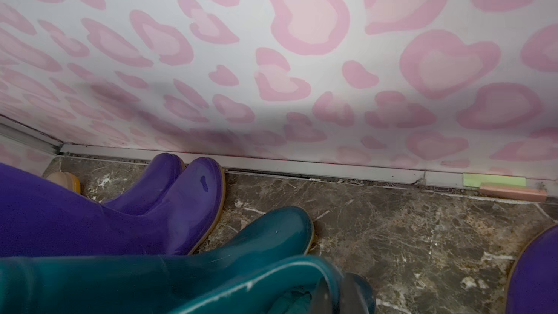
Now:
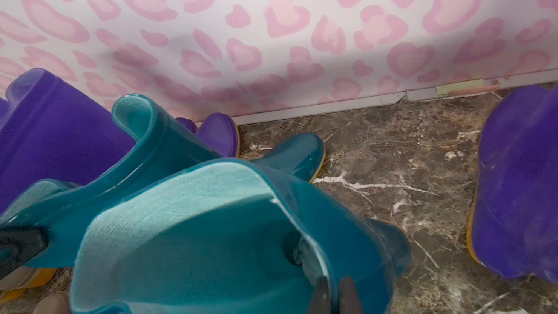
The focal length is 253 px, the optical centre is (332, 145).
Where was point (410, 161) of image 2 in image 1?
[416, 276]
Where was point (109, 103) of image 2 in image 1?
[96, 124]
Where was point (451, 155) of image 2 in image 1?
[469, 283]
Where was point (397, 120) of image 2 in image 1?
[408, 214]
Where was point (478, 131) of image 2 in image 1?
[510, 258]
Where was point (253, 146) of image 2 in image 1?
[238, 203]
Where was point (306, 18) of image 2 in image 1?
[306, 90]
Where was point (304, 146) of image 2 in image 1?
[286, 231]
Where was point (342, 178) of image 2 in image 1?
hidden
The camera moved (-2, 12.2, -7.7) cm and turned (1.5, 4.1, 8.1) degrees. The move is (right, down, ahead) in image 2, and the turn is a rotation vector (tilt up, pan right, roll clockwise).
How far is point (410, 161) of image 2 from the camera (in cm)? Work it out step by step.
Match in image 1: (416, 276)
Lens distortion: small, but non-square pixels can throw off triangulation
Estimated depth ≈ 39.7 cm
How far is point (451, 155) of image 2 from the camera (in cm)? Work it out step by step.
Match in image 1: (469, 283)
Lens distortion: small, but non-square pixels can throw off triangulation
Estimated depth ≈ 38.4 cm
